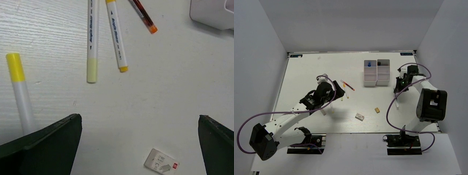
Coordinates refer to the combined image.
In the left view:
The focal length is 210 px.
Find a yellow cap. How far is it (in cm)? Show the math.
Location: (15, 67)
Opposite edges: (12, 53), (19, 81)
Size in pixels = sqrt((19 - 12)**2 + (81 - 53)**2) = 29 px
Physical size ~ 3.0 cm
Distance = focal length * physical size / size in pixels = 210 * 3.0 / 29 = 21.7 cm
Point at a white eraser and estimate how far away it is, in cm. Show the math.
Location: (162, 163)
Opposite edges: (157, 172), (166, 154)
Size in pixels = sqrt((166 - 157)**2 + (172 - 154)**2) = 20 px
Physical size ~ 3.0 cm
Distance = focal length * physical size / size in pixels = 210 * 3.0 / 20 = 31.5 cm
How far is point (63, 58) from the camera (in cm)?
25.3
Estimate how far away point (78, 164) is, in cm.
27.3
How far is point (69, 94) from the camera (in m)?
0.260
